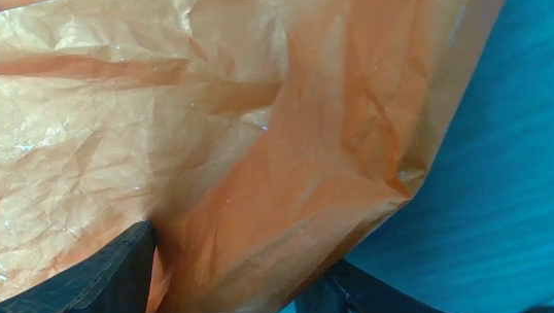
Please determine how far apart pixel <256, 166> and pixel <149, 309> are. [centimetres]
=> The distance of pixel <256, 166> from pixel <149, 309> is about 6.7 centimetres.
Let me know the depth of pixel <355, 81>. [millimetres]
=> The estimated depth of pixel <355, 81> from the camera is 124 millimetres.
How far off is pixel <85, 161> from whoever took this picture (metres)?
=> Pixel <85, 161> appears at a camera distance of 0.150 metres.
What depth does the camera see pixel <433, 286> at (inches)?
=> Looking through the camera, pixel <433, 286> is about 5.3 inches away.
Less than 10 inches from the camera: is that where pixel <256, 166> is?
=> Yep
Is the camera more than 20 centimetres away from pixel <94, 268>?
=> Nope
